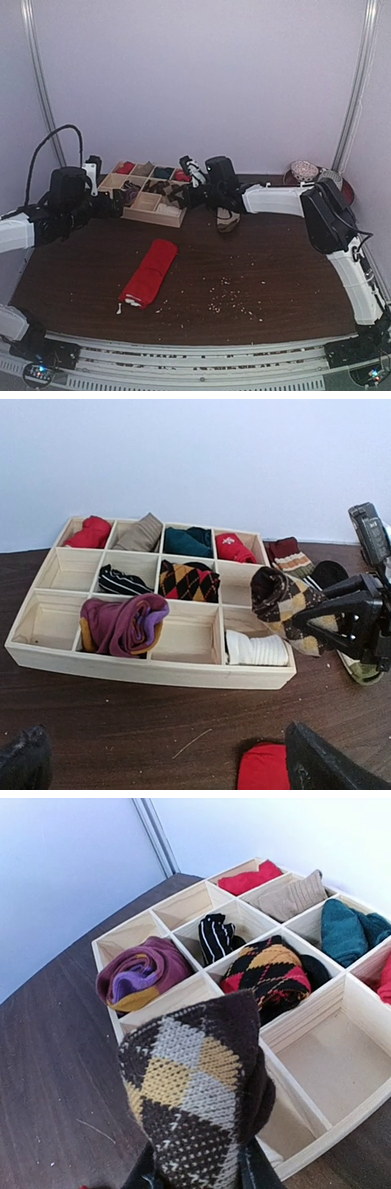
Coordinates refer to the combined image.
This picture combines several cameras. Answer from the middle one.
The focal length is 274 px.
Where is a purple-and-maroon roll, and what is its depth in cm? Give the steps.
Location: (123, 624)
Opposite edges: (123, 600), (128, 657)
Apparent size = sqrt((128 - 123)**2 + (657 - 600)**2) = 57 px
True size ~ 5.9 cm
Distance = focal length * true size / apparent size = 274 * 5.9 / 57 = 28.4 cm
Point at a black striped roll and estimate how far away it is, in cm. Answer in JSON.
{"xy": [123, 579], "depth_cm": 36.8}
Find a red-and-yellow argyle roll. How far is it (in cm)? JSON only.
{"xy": [188, 579], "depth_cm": 36.1}
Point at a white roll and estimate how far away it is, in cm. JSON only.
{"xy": [257, 649], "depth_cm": 30.0}
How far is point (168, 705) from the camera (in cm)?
30.2
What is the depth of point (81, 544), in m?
0.412
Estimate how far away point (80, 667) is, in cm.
29.7
